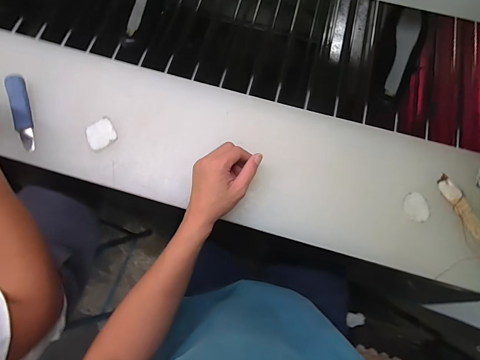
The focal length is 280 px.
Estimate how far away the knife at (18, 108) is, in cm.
52.8
